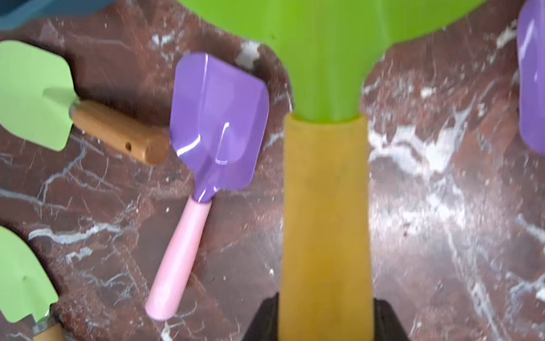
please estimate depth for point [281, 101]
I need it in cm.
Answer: 22.0
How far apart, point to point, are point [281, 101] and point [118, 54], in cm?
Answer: 13.0
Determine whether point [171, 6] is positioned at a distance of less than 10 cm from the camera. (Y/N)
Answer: N
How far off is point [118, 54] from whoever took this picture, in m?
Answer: 0.255
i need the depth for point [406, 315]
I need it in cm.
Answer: 24.2
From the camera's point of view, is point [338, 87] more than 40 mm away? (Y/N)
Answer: Y
